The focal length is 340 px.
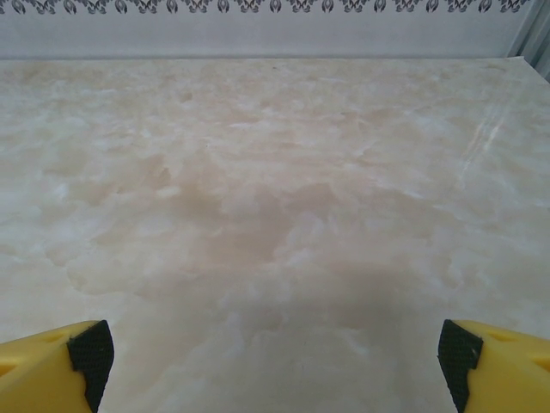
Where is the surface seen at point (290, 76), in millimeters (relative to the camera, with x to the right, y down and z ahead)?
(17, -143, 360)

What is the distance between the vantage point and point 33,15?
394mm

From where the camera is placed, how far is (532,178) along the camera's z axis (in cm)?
25.3

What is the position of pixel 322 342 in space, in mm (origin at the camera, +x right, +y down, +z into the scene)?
(24, 68, 173)

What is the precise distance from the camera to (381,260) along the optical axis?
0.676ft

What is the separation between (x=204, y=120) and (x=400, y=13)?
270 millimetres

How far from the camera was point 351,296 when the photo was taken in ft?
0.625

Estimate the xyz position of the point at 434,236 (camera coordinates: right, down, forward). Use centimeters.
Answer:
(10.3, 1.7, 21.8)

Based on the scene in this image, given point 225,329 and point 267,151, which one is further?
point 267,151

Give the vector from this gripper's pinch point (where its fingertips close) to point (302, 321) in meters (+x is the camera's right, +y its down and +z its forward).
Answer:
(0.014, 0.024, 0.088)

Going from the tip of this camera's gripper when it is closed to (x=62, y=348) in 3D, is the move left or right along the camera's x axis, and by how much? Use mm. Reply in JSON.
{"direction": "left", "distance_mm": 48}

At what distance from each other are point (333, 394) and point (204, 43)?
40.4 centimetres

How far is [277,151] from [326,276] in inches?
4.68

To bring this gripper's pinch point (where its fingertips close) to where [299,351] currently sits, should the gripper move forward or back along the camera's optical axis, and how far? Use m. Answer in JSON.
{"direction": "forward", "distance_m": 0.077}

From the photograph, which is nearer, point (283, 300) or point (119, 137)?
point (283, 300)

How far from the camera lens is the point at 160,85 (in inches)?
13.74

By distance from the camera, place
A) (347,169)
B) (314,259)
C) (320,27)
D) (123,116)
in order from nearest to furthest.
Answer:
1. (314,259)
2. (347,169)
3. (123,116)
4. (320,27)

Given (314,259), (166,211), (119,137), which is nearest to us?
(314,259)

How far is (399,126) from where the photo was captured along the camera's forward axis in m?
0.298

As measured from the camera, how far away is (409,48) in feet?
1.354

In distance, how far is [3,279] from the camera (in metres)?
0.199

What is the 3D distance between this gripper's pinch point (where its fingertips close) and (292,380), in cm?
8.3

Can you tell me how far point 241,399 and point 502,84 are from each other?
38.3 cm

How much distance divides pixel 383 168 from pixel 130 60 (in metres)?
0.313

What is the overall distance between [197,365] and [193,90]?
0.267 m

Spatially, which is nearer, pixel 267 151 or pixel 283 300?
pixel 283 300

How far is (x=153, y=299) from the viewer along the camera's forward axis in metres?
0.190
